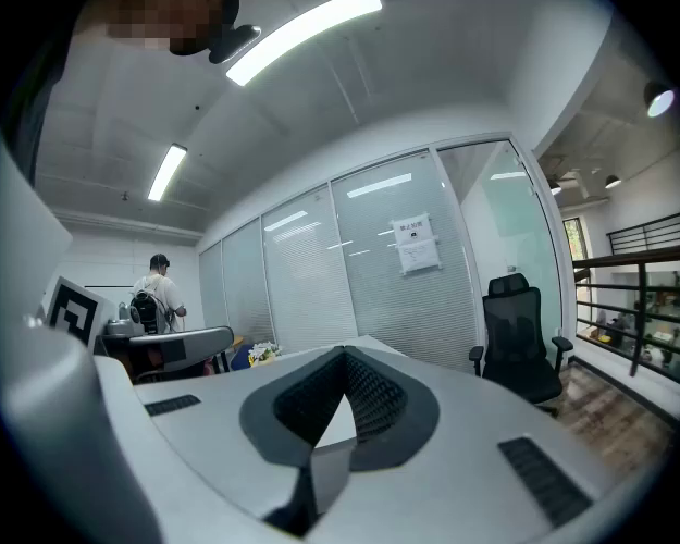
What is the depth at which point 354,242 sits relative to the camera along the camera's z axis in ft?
5.305

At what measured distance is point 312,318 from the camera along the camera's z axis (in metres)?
1.786

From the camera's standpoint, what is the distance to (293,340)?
189.9 cm

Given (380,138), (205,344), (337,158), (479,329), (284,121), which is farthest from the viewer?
(284,121)

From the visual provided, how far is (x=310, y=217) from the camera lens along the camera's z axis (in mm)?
1850

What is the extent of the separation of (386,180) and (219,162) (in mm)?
2959

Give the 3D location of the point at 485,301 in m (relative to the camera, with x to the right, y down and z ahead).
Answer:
(1.312, 0.275, 1.174)

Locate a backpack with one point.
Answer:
(151, 300)

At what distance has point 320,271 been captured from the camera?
1.763 m

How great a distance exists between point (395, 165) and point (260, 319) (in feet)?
8.295

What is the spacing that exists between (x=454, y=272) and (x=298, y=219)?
69.43 inches

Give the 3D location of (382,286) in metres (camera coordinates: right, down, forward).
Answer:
(0.395, 0.137, 1.494)

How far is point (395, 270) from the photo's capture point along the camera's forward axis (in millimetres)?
1450

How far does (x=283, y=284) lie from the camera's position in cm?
198.0

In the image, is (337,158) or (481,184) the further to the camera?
(337,158)

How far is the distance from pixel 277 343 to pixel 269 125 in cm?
319.3

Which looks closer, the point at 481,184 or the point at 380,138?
the point at 481,184

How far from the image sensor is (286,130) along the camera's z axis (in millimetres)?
2056
